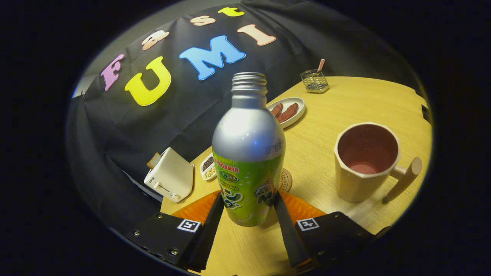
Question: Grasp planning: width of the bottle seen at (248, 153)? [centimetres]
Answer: Width-wise, the bottle seen at (248, 153) comes in at 5.7 centimetres.

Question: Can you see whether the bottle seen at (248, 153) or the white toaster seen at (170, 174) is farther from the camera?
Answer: Of the bottle seen at (248, 153) and the white toaster seen at (170, 174), the one with the larger depth is the white toaster.

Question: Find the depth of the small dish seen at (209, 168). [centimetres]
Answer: The z-distance from the camera to the small dish seen at (209, 168) is 41.4 centimetres.

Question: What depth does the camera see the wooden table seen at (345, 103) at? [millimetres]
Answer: In this image, the depth of the wooden table seen at (345, 103) is roughly 295 millimetres.

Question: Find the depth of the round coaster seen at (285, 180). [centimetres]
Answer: The camera sees the round coaster seen at (285, 180) at a depth of 22.6 centimetres.

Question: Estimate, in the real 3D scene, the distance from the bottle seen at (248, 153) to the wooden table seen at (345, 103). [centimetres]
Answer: Measured point to point, the bottle seen at (248, 153) and the wooden table seen at (345, 103) are 39.9 centimetres apart.

